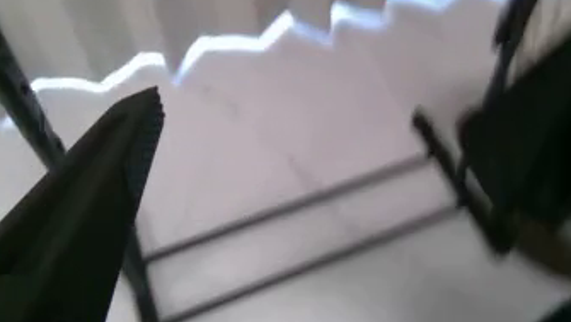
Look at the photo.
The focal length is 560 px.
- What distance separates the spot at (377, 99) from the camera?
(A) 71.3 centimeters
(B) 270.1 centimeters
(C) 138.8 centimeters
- (C) 138.8 centimeters
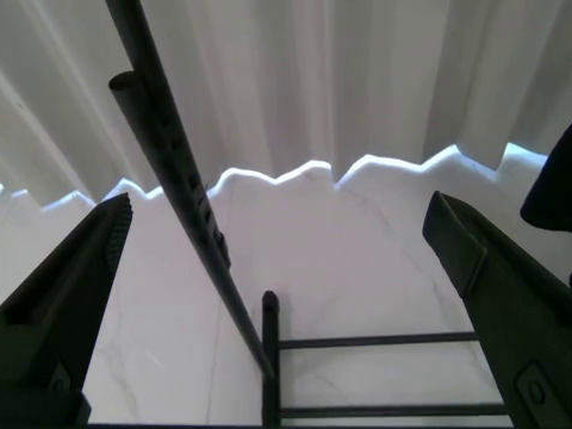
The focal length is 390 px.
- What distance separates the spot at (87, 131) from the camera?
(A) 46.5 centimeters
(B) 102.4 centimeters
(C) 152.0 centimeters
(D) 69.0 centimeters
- (B) 102.4 centimeters
